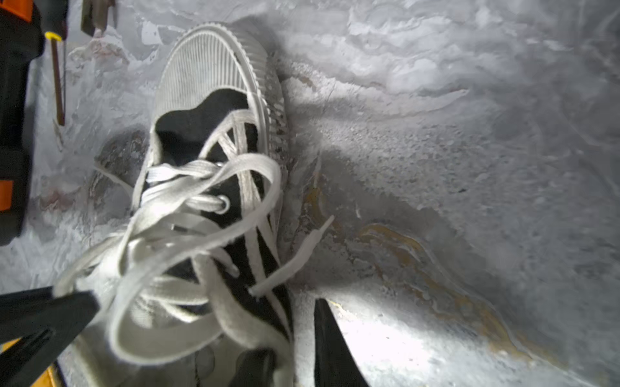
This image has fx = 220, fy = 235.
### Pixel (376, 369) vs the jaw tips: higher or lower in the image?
Lower

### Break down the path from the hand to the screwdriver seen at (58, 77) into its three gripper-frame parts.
Left: 29.5 centimetres, up: 8.4 centimetres and forward: 22.5 centimetres

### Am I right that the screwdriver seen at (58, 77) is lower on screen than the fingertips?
No

